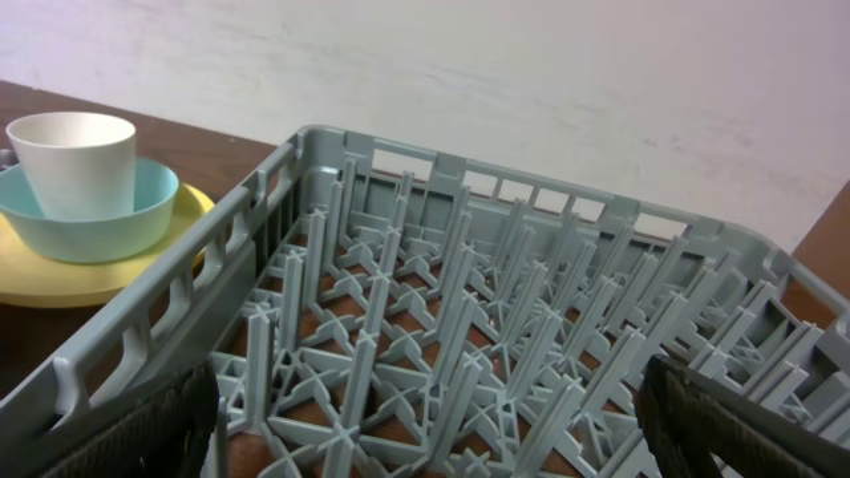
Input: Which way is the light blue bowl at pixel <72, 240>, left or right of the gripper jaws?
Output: Left
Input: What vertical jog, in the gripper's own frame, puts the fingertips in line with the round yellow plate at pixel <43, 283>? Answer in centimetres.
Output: 8.2 cm down
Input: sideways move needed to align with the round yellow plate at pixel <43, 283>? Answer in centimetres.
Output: 26.5 cm to the left
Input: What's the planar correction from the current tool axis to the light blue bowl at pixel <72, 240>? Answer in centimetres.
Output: 24.8 cm to the left, 5.6 cm down
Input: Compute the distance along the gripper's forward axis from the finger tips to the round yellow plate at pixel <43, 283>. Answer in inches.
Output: 7.2 in
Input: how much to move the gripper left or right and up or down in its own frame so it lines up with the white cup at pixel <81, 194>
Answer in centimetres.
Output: 25.2 cm to the left, 3.1 cm down
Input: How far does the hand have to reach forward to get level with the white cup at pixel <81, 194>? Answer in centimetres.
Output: 22.6 cm
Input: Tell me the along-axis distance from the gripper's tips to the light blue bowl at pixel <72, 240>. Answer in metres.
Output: 0.199 m
